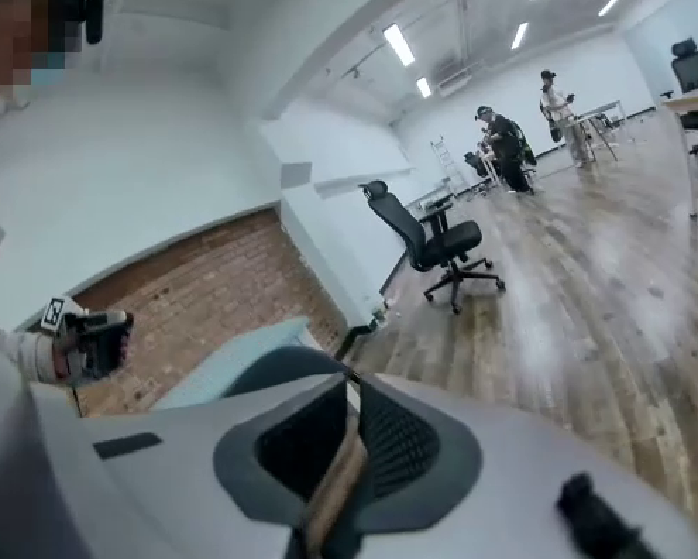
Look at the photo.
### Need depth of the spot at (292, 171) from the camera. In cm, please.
164.6 centimeters

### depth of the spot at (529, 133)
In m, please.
3.555 meters

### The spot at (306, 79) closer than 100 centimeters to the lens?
No

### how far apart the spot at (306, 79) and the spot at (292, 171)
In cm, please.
78.0 centimeters

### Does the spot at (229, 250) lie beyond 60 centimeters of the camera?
Yes

